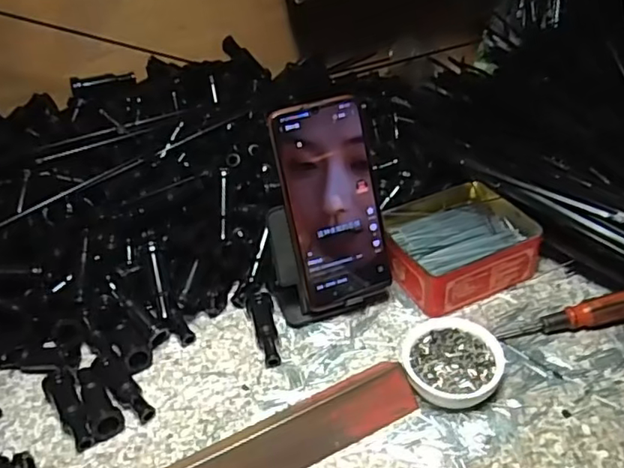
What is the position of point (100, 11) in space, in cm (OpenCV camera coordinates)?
(-21.4, -22.5, 60.1)

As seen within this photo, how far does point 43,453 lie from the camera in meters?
0.44

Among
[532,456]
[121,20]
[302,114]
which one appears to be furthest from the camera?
[121,20]

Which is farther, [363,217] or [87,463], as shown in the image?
[363,217]

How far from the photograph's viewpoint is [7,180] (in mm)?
595

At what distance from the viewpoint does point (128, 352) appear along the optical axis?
0.49 m

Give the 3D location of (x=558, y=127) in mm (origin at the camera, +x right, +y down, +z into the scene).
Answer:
(227, -98, 547)

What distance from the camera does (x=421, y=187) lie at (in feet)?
1.90

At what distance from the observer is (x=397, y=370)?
1.453 ft

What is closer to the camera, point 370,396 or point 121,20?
point 370,396

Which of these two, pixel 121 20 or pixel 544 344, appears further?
pixel 121 20

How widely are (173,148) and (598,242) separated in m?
0.41

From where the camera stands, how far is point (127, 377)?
0.47 meters

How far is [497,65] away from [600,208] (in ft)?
0.71

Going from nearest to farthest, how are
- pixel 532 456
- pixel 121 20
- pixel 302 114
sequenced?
pixel 532 456, pixel 302 114, pixel 121 20

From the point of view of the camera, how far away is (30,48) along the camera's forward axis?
0.62m

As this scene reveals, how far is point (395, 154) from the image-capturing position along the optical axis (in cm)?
65.6

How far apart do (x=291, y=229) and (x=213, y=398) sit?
0.479ft

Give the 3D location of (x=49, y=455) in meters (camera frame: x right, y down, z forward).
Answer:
(-0.192, 0.162, 0.435)

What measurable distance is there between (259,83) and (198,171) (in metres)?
0.14

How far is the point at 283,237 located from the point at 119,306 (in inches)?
6.25

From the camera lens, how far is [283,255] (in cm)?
49.0
